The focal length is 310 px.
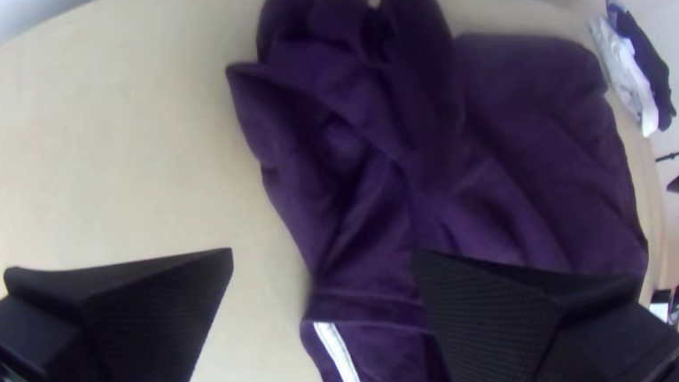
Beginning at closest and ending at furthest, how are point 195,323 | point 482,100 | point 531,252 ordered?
point 195,323, point 531,252, point 482,100

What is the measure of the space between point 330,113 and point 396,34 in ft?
0.187

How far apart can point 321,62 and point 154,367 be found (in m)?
0.142

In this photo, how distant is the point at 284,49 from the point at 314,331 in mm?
147

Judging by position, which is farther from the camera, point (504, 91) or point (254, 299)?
point (504, 91)

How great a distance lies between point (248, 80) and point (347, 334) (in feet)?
0.456

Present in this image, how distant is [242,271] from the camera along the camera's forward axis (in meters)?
0.145

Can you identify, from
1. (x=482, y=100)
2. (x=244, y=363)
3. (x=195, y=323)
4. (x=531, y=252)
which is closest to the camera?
(x=195, y=323)

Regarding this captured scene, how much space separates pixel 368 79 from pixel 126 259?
0.152 metres

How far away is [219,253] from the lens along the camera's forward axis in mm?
97

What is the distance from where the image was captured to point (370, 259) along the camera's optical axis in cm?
15.0

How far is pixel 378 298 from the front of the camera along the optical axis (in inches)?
5.90

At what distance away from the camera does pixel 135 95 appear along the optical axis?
13.9 centimetres

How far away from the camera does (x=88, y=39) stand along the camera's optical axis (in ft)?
0.428

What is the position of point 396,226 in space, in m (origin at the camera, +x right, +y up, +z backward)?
(0.029, -0.018, -0.150)

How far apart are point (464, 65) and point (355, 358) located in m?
0.218

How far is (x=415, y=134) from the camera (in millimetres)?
138

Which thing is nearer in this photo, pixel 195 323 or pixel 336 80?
pixel 195 323

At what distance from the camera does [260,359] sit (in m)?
0.140

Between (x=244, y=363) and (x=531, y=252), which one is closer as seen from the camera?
(x=244, y=363)

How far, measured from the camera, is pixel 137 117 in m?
0.138

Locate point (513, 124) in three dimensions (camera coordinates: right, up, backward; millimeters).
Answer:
(140, 51, -212)

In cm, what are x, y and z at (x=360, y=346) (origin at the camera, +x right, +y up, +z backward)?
(1.2, -8.4, -15.0)
